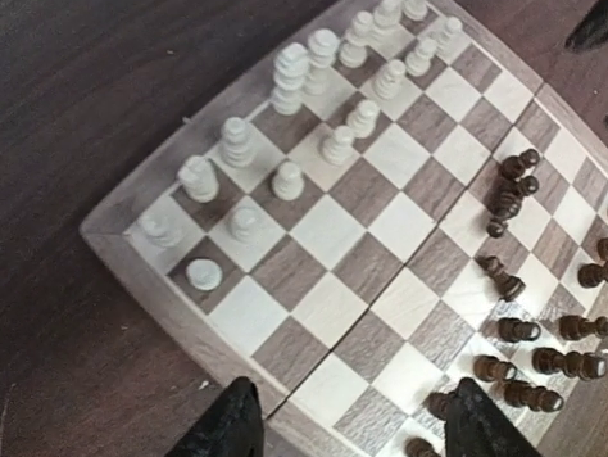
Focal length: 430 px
the board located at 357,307 distance along gripper axis (cm) ... 11.0
fingertip distance (the dark pawn located at 513,330) (cm) ... 16.2
